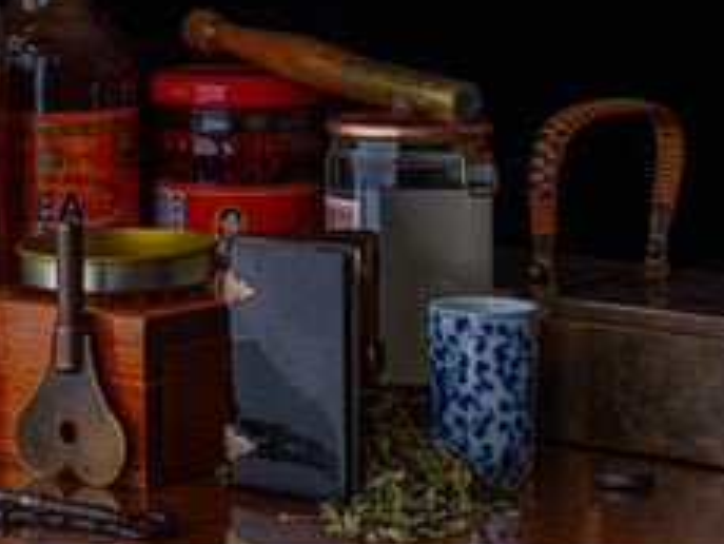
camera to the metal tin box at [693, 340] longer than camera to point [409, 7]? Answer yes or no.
No
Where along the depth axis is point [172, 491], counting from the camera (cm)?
Somewhere near 134.1 centimeters.
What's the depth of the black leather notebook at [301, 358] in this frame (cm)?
About 132.3 centimeters.
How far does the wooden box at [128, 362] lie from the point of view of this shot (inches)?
It's 52.7 inches away.
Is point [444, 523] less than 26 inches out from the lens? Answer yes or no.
No
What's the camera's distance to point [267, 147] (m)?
Estimated at 1.489 meters.
